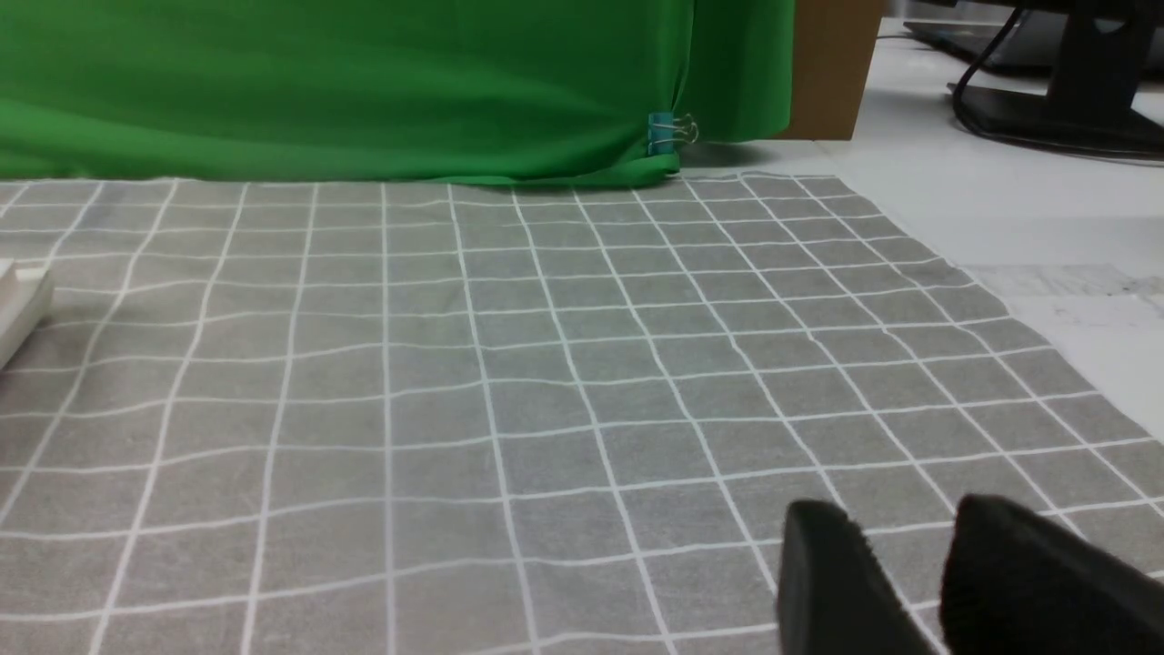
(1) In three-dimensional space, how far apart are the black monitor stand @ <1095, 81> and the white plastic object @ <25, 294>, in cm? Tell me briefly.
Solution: Approximately 85.2 cm.
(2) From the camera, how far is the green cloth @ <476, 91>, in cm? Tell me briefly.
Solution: Looks like 58.6 cm.
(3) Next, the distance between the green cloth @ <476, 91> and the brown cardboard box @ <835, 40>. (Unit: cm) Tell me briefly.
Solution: About 31.3 cm apart.
